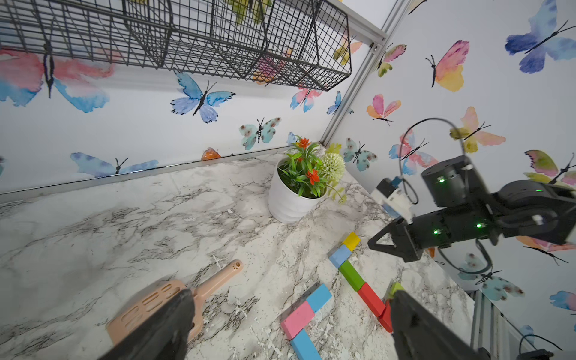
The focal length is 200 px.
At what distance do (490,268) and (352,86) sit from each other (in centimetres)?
72.7

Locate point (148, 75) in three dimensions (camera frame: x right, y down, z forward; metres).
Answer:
(-0.251, -0.178, 0.355)

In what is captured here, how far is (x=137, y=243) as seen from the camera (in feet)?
1.136

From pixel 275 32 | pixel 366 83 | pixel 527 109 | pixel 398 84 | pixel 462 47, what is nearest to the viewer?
pixel 275 32

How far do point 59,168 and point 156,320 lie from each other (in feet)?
1.553

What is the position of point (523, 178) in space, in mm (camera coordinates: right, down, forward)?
(621, -12, 537)

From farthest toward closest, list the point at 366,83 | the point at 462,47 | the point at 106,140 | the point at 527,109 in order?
1. the point at 366,83
2. the point at 462,47
3. the point at 527,109
4. the point at 106,140

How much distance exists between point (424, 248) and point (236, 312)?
0.338 meters

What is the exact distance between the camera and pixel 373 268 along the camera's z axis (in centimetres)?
52.9

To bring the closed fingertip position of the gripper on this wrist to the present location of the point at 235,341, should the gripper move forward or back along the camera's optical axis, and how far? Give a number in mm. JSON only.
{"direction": "forward", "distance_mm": 220}

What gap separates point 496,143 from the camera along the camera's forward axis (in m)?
0.560

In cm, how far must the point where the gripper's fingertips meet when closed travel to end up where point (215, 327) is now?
29.8

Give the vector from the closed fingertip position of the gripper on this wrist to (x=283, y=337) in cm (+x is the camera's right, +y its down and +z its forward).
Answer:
(-1.2, 19.6, 25.0)

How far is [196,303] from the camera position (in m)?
0.323

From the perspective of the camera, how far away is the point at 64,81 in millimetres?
292

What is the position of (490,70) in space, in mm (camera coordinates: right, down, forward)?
(532, -284, 538)

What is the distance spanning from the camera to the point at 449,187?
300 millimetres

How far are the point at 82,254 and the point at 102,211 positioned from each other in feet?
0.251

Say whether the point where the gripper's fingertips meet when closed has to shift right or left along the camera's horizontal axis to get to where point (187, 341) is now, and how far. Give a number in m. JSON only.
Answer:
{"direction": "left", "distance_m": 0.046}

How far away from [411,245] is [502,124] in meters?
0.485

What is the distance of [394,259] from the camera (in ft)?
1.921

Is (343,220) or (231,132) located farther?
(343,220)

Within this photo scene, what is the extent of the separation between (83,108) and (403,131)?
0.833 m

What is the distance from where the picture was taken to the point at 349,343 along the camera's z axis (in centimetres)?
38.5

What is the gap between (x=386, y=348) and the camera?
0.408m

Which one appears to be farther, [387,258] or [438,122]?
[438,122]

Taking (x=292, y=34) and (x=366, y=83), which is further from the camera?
(x=366, y=83)
